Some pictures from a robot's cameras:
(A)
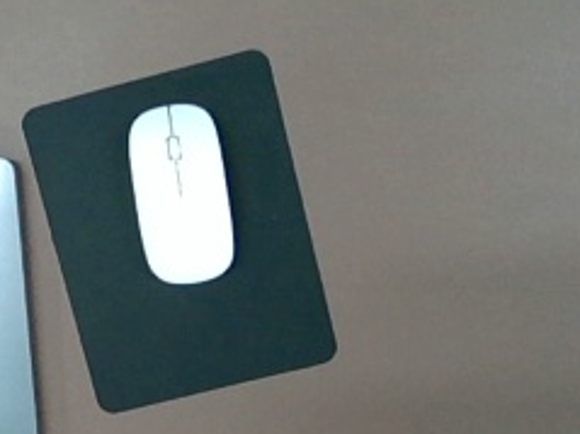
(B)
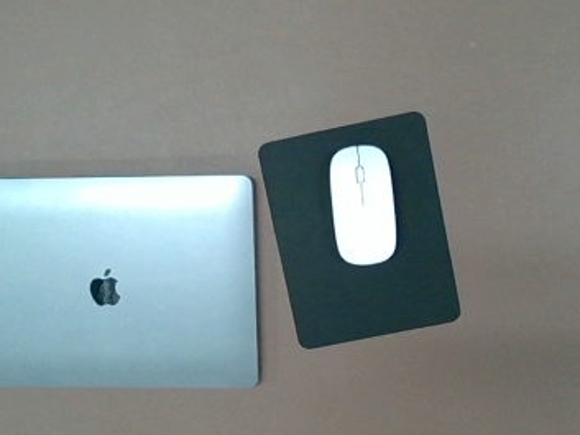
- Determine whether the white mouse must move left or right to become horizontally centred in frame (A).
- Right
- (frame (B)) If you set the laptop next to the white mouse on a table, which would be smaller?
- The white mouse
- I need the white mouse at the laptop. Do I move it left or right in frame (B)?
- Left
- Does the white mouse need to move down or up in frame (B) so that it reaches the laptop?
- Down
